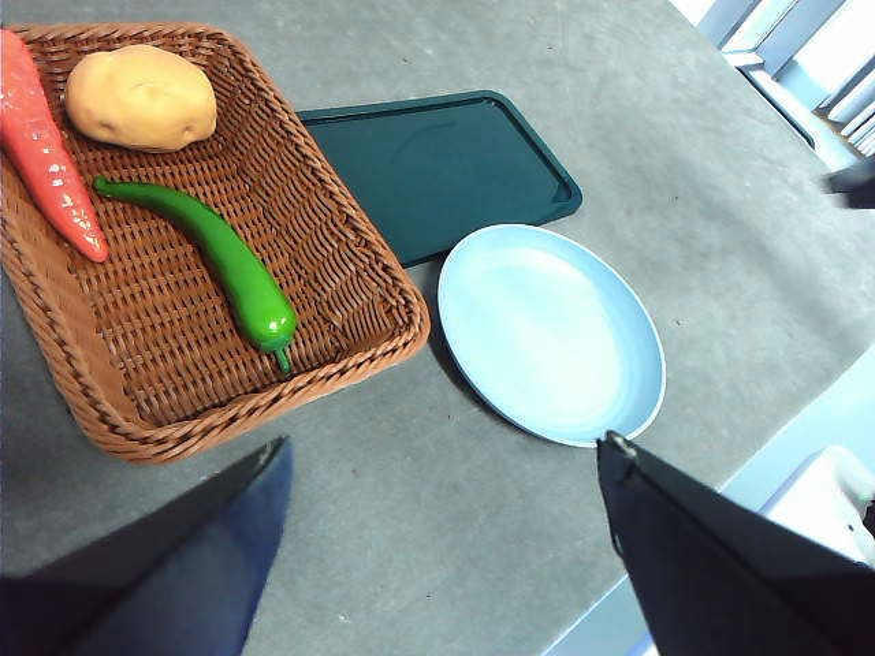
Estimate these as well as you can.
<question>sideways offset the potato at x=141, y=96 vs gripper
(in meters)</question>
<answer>About 0.193m left.</answer>
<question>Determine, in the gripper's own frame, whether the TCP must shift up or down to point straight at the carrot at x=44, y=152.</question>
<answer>Move up.</answer>
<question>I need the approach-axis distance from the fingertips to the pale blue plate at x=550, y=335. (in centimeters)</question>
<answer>Around 35.3cm to go.</answer>
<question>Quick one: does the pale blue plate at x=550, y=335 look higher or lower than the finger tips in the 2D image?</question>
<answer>The pale blue plate at x=550, y=335 is higher in the 2D image.</answer>
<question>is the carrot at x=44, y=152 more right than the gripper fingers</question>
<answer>no</answer>
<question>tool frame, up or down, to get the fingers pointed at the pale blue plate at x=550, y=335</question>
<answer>It's down.</answer>
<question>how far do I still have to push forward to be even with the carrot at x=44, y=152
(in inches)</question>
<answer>9.9in in the pointing direction.</answer>
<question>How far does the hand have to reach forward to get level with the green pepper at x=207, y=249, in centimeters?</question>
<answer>The green pepper at x=207, y=249: 26.3cm.</answer>
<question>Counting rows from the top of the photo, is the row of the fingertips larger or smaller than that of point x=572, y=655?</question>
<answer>The row number is smaller for the fingertips.</answer>
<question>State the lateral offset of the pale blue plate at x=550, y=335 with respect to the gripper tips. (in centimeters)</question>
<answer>From here, 8.3cm right.</answer>
